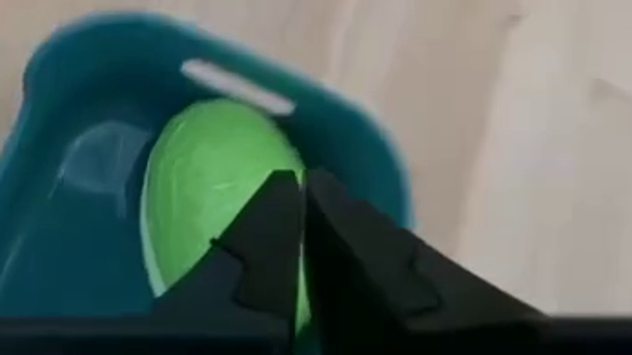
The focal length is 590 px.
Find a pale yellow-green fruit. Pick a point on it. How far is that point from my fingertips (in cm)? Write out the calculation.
Where the fingertips would meet: pixel (296, 193), depth ≈ 10.9 cm
Pale yellow-green fruit: pixel (204, 184), depth ≈ 15.0 cm
Forward = object depth - fingertip depth = 15.0 - 10.9 = 4.1 cm
Right of the fingertips ≈ -1.9 cm
Down from the fingertips ≈ 0.5 cm
Straight-line distance = √(forward² + right² + down²) = √(4.1² + (-1.9)² + 0.5²) = 4.5 cm
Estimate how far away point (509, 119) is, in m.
0.240
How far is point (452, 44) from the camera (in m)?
0.239
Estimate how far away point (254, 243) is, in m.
0.073
